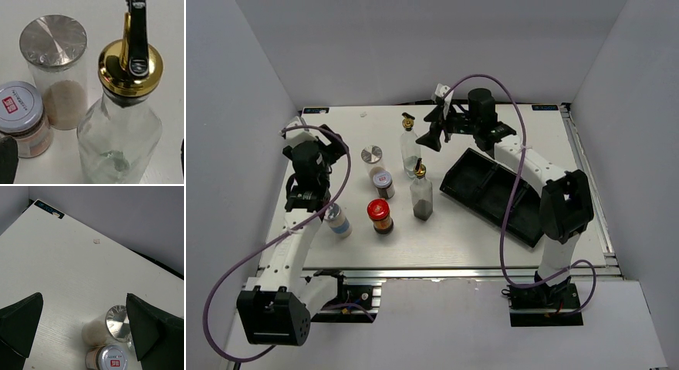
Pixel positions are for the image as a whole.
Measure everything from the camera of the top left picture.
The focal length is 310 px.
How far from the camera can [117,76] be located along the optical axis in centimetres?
15.6

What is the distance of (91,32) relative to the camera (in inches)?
20.63

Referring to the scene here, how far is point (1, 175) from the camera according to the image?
127 mm

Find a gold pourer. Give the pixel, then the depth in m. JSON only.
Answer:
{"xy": [119, 144], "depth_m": 0.216}

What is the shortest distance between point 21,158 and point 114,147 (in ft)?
0.73

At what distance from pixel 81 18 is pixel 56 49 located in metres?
0.25

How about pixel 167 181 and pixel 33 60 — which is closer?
pixel 33 60

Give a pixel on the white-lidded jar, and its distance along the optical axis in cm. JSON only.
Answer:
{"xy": [16, 117], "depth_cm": 33.3}

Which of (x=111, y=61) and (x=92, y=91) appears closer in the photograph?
(x=111, y=61)

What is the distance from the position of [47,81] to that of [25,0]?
0.962 ft

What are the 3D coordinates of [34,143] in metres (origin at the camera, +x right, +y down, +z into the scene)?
(-0.069, 0.063, 0.372)

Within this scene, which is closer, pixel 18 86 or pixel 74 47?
pixel 74 47

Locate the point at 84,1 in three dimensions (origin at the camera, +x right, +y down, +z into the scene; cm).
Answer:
(-1.3, -16.2, 56.3)

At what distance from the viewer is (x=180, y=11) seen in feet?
1.80

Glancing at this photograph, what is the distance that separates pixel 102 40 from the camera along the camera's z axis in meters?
0.52

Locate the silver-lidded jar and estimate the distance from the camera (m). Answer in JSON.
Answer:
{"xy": [55, 67], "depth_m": 0.302}

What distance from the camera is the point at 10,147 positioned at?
0.14 metres

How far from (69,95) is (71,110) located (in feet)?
0.11

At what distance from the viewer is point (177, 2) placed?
562 mm

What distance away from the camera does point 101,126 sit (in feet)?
0.69
